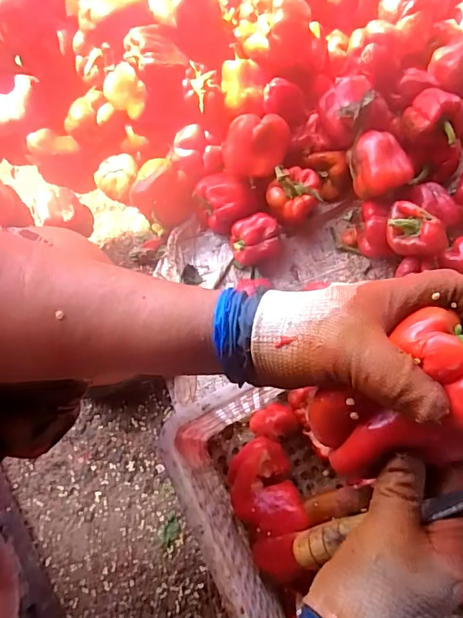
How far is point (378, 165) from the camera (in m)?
0.767
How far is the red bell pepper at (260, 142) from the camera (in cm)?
79.6
